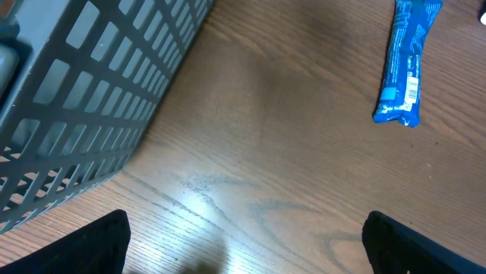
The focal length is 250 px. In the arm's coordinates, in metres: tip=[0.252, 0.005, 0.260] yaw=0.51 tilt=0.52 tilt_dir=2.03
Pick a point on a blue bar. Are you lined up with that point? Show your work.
Blue bar: pixel (405, 62)
Where the gripper would land: (238, 171)
Gap right in the image ≈ 0.237 m
Gap up in the image ≈ 0.159 m
Image right, in the arm's axes = (cos(yaw), sin(yaw)) = (cos(0.51), sin(0.51)) = (0.873, 0.488)
Image up, in the arm's axes = (-sin(yaw), cos(yaw)) = (-0.488, 0.873)
Move = gap right * image right + gap up * image up = 0.237 * (0.873, 0.488) + 0.159 * (-0.488, 0.873) = (0.129, 0.254) m
New position = tip + move = (0.252, 0.005) + (0.129, 0.254) = (0.381, 0.259) m
Distance to move = sqrt(0.129^2 + 0.254^2) = 0.285 m
Lined up (within 0.02 m)? 0.285 >= 0.02, so no
